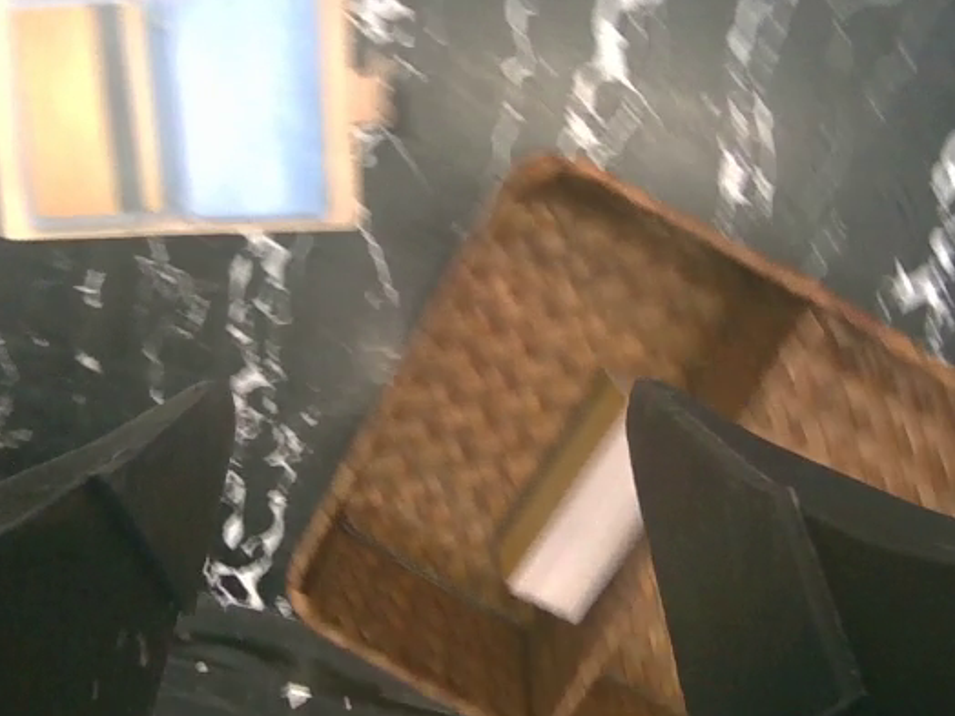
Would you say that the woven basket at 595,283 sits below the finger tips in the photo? No.
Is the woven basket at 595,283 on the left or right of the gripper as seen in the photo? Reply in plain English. Relative to my fingers, the woven basket at 595,283 is on my right.
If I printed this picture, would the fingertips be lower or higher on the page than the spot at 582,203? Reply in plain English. The fingertips are lower in the picture.
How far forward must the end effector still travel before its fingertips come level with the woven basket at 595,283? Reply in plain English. In the gripper's forward direction, the gap from the tips to the woven basket at 595,283 measures 135 mm.
